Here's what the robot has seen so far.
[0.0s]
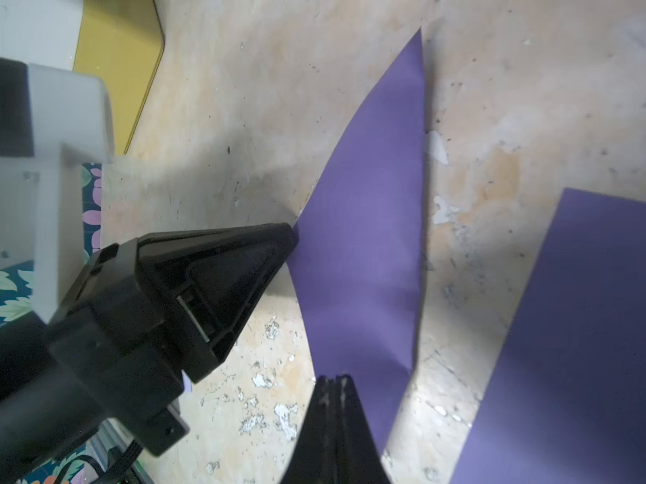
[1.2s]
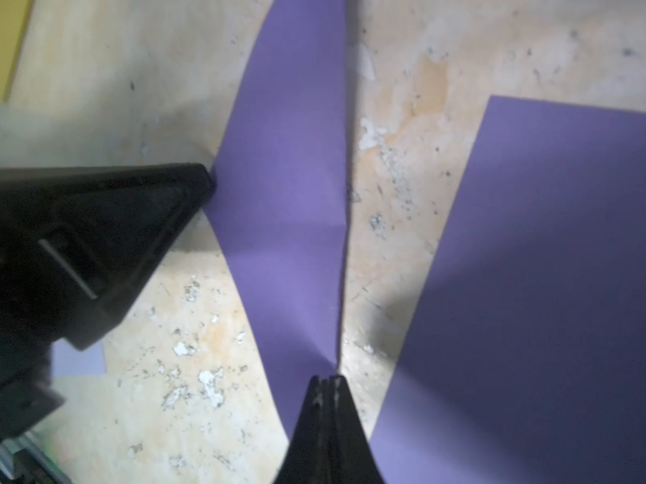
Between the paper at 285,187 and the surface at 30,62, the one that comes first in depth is the paper at 285,187.
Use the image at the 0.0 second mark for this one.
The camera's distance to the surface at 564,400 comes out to nine centimetres.
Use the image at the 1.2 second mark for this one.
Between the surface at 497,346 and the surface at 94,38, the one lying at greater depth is the surface at 94,38.
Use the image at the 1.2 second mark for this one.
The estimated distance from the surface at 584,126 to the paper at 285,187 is ten centimetres.
